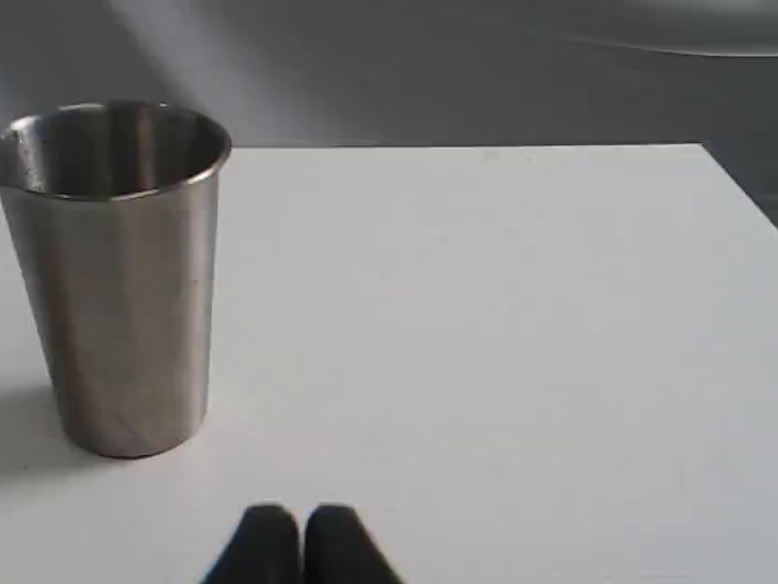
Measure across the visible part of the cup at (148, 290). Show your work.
Actual size ≈ 14.1 cm
Edge pixels: (88, 103), (195, 433)
Size in the image = √((195 − 88)² + (433 − 103)²) = 347 px
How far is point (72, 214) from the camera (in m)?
0.33
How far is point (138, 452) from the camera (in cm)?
40.0
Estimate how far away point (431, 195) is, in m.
0.64
